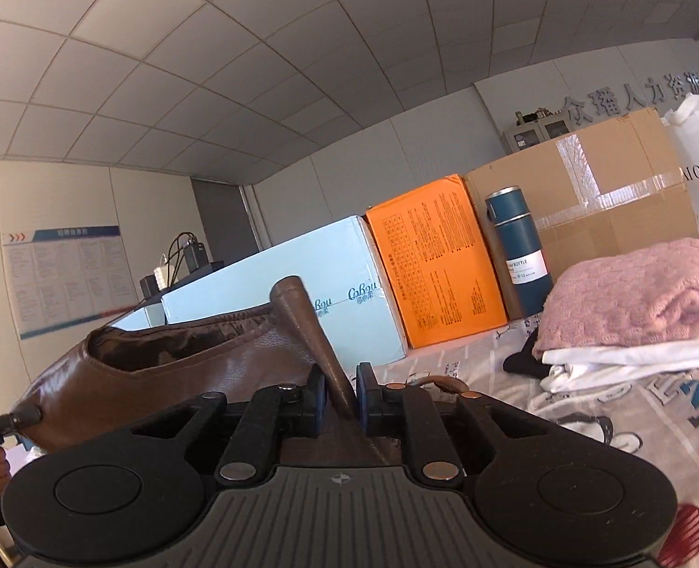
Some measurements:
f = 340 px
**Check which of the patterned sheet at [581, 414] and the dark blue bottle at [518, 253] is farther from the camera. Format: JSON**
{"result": "dark blue bottle"}

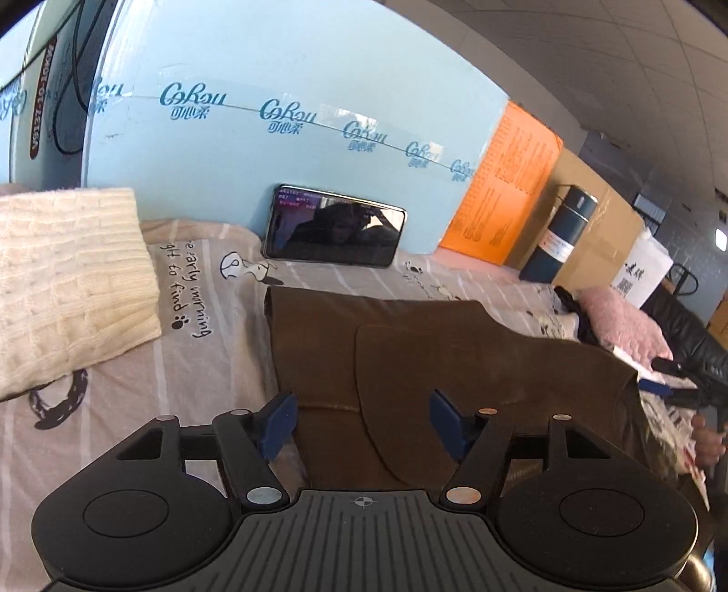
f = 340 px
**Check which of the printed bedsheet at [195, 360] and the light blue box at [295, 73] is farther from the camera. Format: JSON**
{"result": "light blue box"}

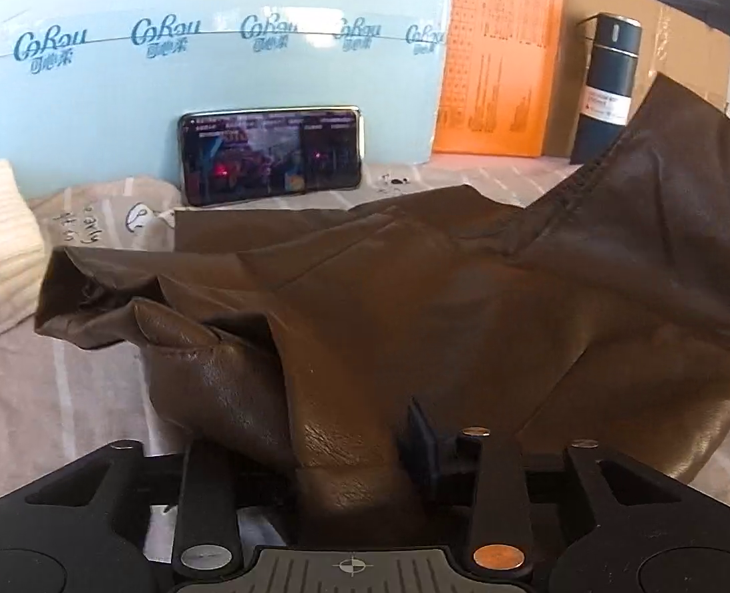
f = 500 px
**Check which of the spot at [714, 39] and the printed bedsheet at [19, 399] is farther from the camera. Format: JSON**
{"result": "spot at [714, 39]"}

